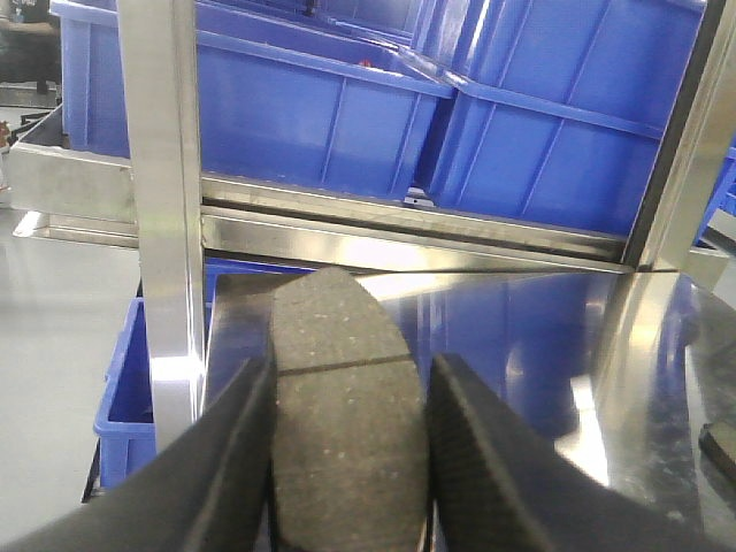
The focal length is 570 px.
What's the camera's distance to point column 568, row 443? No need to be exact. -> Somewhere near 44cm.
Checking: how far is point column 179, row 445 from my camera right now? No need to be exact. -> Maybe 8cm.
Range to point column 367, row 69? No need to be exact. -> I'd estimate 68cm.
